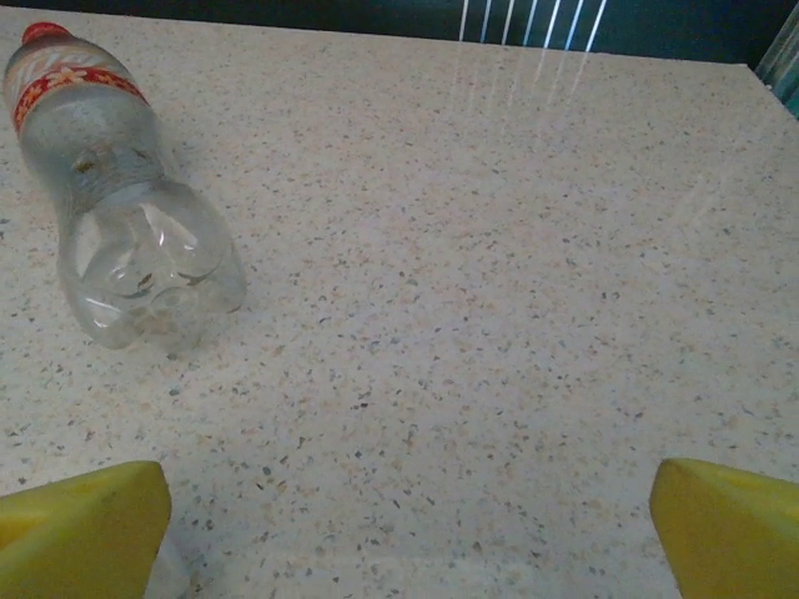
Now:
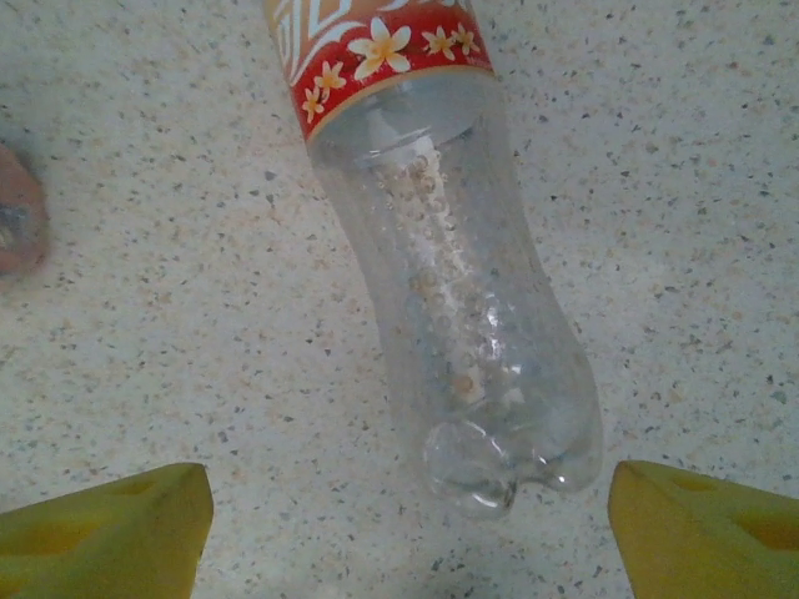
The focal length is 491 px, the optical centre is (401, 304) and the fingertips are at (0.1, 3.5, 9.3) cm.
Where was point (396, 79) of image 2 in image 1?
[73, 84]
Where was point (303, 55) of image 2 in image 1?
[20, 92]
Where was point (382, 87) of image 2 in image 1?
[64, 87]
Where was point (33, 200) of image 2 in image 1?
out of view
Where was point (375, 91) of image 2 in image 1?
[58, 88]
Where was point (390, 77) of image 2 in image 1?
[68, 83]
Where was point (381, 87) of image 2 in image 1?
[63, 87]
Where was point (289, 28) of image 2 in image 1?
[14, 88]
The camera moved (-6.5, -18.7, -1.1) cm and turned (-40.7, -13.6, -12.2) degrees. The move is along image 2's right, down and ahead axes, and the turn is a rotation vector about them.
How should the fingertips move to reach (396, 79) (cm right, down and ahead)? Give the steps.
In image 1: (73, 84)
Lens distortion: small
Corrected for the turn = (73, 84) rotated by (40.7, 13.6, 12.2) degrees = (124, -741)
Disparity in y = -741 - 79 = -820 px
Pixels from centre = -741 - 304 = -1045 px
Depth = (focal length * move down - pixels from centre * move ahead) / disparity = (491 * (-18.7) - (-1045) * (-1.1)) / (-820) = (-9181.7 - 1149.5) / (-820) = -10331.2 / (-820) = 12.6 cm
Right of the camera = (x - centre x) * depth / focal length = (396 - 401) * 12.6 / 491 = -0.1 cm
Down from the camera = (y - centre y) * depth / focal length = (79 - 304) * 12.6 / 491 = -5.8 cm
From the fingertips = (right, down, depth) - fingertips = (-0.1, -5.8, 12.6) - (0.1, 3.5, 9.3) = (-0.2, -9.3, 3.3) cm
If I closed now, would that point be between the fingertips? no
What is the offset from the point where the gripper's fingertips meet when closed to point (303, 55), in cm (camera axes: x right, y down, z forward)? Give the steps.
In image 1: (20, 92)
Lens distortion: small
Corrected for the turn = (20, 92) rotated by (40.7, 13.6, 12.2) degrees = (45, -707)
Disparity in y = -707 - 55 = -762 px
Pixels from centre = -707 - 304 = -1011 px
Depth = (focal length * move down - pixels from centre * move ahead) / disparity = (491 * (-18.7) - (-1011) * (-1.1)) / (-762) = (-9181.7 - 1112.1) / (-762) = -10293.8 / (-762) = 13.5 cm
Right of the camera = (x - centre x) * depth / focal length = (303 - 401) * 13.5 / 491 = -2.7 cm
Down from the camera = (y - centre y) * depth / focal length = (55 - 304) * 13.5 / 491 = -6.8 cm
From the fingertips = (right, down, depth) - fingertips = (-2.7, -6.8, 13.5) - (0.1, 3.5, 9.3) = (-2.8, -10.3, 4.2) cm
If I closed now, would that point be between the fingertips? no
